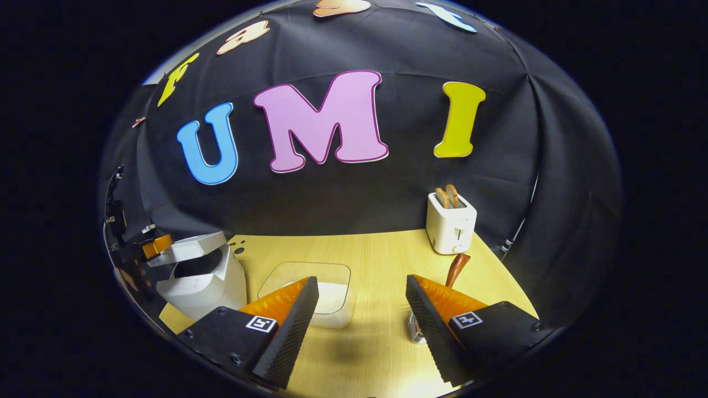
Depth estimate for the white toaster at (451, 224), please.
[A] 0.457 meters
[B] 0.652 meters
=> A
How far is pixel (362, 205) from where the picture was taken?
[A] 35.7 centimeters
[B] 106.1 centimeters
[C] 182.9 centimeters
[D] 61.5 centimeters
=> D
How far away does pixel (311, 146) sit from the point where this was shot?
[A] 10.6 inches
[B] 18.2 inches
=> B
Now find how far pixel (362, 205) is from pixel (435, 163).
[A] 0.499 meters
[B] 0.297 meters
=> B
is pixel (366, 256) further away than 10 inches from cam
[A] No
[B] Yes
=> B
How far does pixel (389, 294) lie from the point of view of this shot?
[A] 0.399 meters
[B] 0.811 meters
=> A
